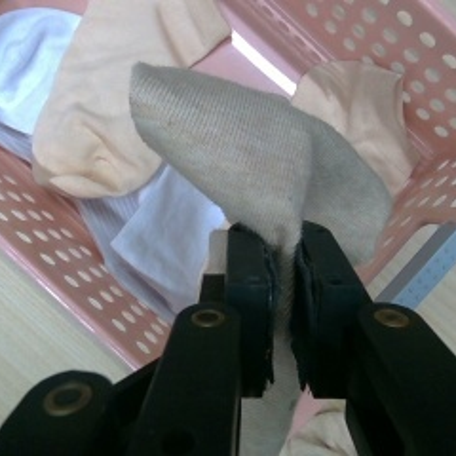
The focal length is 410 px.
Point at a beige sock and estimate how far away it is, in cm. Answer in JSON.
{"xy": [346, 90], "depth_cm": 25.5}
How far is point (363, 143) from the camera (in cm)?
25.5
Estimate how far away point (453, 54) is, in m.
0.193
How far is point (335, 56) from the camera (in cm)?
25.8
